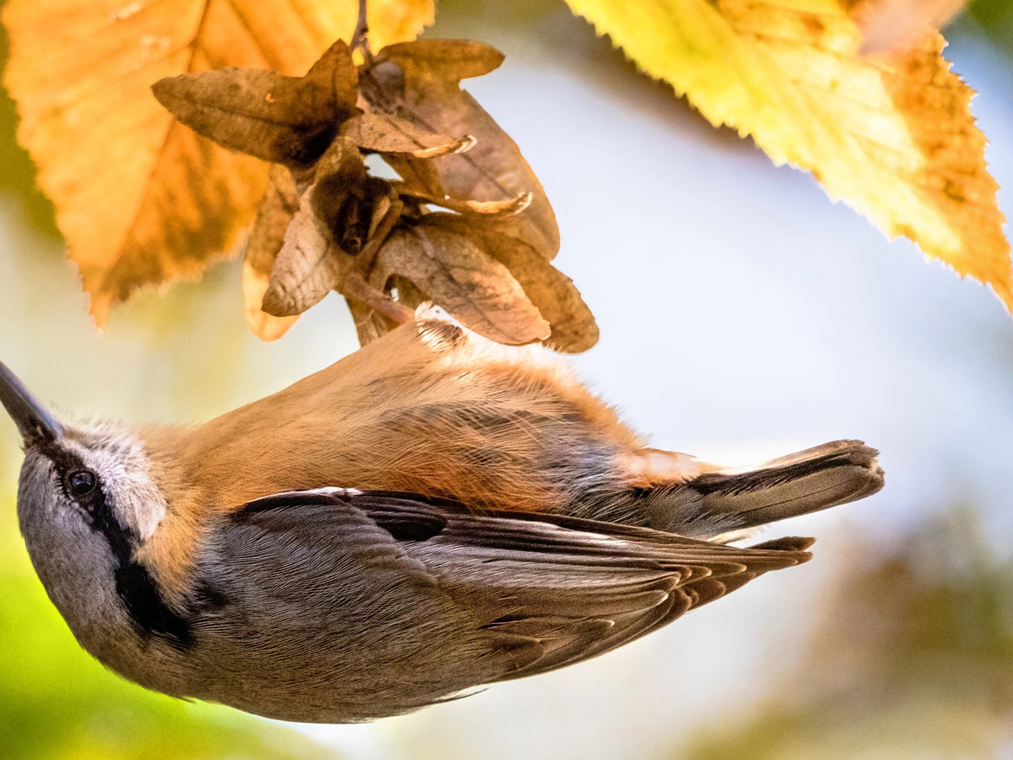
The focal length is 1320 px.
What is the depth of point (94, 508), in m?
0.217
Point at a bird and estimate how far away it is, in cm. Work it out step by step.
Pixel: (389, 532)
Opposite edges: (31, 546), (880, 483)
Size in the image = √((880 − 31)² + (546 − 483)²) = 851 px
Physical size ≈ 12.9 cm
Depth = focal length × physical size ÷ size in the image = 1320 × 12.9 ÷ 851 = 20.0 cm
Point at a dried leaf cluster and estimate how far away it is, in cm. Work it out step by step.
Pixel: (377, 221)
Opposite edges: (170, 77), (595, 326)
Size in the image = √((595 − 170)² + (326 − 77)²) = 493 px
Physical size ≈ 6.7 cm
Depth = focal length × physical size ÷ size in the image = 1320 × 6.7 ÷ 493 = 17.9 cm
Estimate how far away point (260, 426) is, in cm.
20.7
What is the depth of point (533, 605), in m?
0.193
